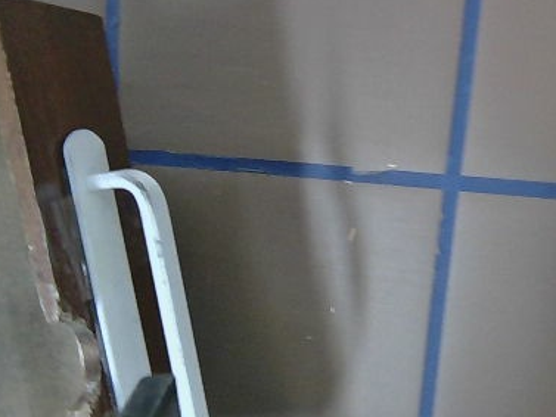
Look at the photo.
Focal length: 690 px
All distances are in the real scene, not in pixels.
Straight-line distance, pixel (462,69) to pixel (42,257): 25.1 cm.
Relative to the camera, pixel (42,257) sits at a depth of 29.5 cm.
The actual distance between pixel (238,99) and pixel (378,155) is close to 9.9 cm.
